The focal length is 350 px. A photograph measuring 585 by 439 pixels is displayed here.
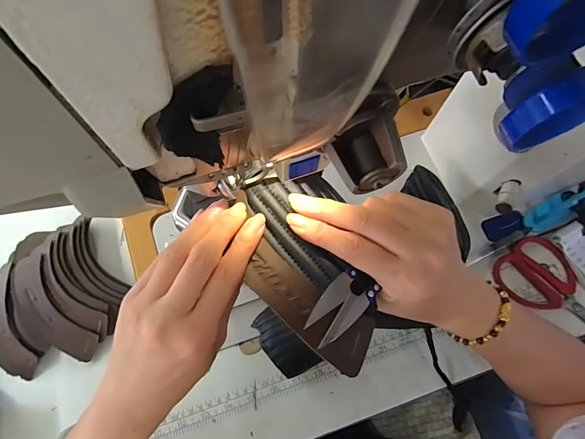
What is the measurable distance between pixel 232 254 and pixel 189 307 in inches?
1.54

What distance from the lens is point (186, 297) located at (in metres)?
0.186

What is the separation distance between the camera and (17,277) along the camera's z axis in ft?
1.219

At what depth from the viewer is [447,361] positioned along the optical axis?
0.366 m

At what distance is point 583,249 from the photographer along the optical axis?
0.400 metres

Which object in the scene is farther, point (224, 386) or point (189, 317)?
point (224, 386)

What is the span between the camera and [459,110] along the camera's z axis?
0.387 metres

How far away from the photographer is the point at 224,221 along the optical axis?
0.697ft

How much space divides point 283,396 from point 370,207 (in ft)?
0.805

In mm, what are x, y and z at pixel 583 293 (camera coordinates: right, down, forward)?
(323, 84, 395)

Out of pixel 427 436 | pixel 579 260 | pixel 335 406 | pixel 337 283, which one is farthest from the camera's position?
pixel 427 436

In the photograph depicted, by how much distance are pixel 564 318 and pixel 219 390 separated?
383 millimetres

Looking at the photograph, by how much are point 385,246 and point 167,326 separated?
0.131 m

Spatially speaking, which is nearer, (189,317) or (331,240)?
(189,317)

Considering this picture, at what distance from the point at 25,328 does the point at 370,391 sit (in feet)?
1.230

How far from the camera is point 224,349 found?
37.1cm

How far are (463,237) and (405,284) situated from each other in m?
0.212

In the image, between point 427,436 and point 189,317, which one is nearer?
point 189,317

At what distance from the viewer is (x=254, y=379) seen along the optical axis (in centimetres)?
36.0

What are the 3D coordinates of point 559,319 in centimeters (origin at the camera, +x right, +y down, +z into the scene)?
(29.3, 11.2, 38.7)

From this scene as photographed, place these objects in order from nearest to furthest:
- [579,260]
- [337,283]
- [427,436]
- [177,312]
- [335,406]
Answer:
1. [177,312]
2. [337,283]
3. [335,406]
4. [579,260]
5. [427,436]

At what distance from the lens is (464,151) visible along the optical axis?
0.395 metres

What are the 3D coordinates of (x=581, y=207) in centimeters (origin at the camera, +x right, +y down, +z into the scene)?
(33.4, -1.2, 41.9)
